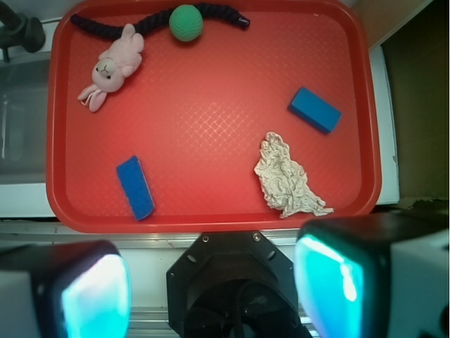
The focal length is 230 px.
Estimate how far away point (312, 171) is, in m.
0.296
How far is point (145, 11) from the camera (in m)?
0.307
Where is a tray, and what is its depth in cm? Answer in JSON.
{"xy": [210, 140], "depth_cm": 29.7}
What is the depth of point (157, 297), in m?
0.285
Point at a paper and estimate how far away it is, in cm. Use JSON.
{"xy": [287, 179], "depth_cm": 27.8}
